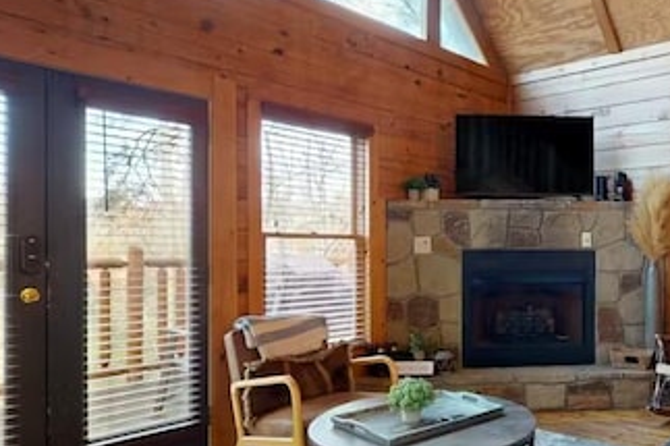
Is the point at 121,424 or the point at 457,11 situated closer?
the point at 121,424

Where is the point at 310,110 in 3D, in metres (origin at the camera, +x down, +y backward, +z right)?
(-0.70, -4.09, -0.13)

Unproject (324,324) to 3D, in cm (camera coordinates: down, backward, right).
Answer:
(57, -358, -4)

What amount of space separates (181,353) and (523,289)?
246 cm

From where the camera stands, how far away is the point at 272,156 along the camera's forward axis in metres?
3.99

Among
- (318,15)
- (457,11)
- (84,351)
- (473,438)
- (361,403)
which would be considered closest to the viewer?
(473,438)

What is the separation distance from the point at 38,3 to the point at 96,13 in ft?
0.81

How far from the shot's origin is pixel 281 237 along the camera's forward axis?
399 cm

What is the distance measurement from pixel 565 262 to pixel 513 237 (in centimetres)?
44

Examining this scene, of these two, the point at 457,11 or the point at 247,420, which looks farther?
the point at 457,11

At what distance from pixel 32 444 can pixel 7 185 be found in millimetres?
1157

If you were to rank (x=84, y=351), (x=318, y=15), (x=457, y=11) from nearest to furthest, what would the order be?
(x=84, y=351)
(x=318, y=15)
(x=457, y=11)

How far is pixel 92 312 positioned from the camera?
329cm

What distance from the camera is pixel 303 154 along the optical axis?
4135 mm

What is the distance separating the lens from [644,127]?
4397 mm

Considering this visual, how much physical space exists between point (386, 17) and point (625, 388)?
314cm

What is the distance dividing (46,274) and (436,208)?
2437 mm

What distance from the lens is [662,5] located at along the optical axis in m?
4.17

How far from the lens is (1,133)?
121 inches

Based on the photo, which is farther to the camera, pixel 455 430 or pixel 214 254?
pixel 214 254

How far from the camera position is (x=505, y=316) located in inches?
181

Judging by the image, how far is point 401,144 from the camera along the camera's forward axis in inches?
180

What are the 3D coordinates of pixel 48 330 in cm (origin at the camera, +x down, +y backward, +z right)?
(50, -315, -126)
